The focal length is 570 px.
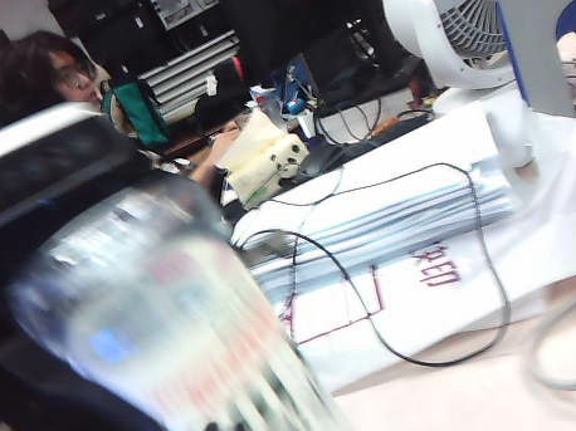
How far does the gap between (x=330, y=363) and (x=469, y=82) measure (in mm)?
515

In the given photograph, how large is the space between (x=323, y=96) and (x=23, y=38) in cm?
70.3

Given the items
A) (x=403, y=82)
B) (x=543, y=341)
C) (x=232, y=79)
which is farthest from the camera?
(x=232, y=79)

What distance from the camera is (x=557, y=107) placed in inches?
24.59

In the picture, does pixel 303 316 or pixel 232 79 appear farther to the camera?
pixel 232 79

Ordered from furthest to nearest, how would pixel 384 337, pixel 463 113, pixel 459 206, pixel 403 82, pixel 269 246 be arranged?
pixel 403 82, pixel 463 113, pixel 269 246, pixel 459 206, pixel 384 337

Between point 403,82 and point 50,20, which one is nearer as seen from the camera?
point 403,82

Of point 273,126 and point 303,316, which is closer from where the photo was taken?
point 303,316

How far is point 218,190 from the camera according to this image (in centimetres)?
137.7

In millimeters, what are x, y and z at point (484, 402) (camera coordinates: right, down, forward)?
(136, 129, 400)

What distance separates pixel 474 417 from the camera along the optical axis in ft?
1.289

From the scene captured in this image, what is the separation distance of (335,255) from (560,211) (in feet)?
0.696

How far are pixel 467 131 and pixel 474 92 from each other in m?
0.275

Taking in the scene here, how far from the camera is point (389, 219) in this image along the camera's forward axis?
560mm

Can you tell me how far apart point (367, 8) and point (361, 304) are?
77.3 cm

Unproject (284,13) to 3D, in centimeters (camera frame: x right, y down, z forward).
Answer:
(-0.5, -34.3, 96.5)

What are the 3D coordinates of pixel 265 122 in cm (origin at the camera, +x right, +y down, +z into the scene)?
(-3.5, -14.9, 91.0)

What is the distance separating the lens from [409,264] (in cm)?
54.4

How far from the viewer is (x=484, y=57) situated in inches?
31.87

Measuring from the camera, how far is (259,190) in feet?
2.940

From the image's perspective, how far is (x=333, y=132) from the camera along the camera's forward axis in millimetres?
1087

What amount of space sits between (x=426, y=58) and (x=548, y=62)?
0.784ft

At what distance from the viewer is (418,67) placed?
3.601 feet
